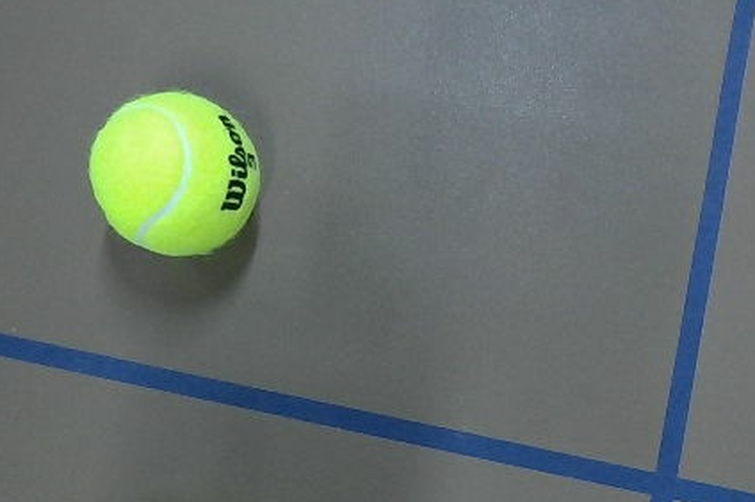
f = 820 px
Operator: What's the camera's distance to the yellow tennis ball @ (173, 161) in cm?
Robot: Around 32.2 cm.
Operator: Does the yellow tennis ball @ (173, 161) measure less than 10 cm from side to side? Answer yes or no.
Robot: Yes.
